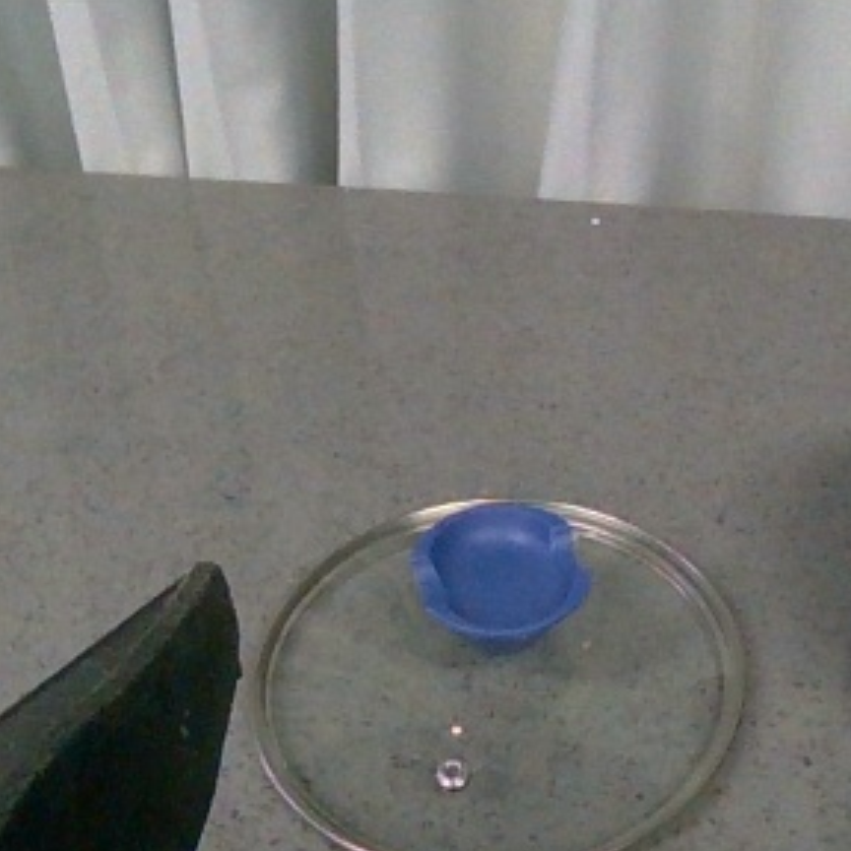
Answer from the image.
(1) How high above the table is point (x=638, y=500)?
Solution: It's 0 mm up.
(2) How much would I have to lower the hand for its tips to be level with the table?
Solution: The drop is 239 mm.
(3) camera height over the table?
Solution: The camera is at 310 mm.
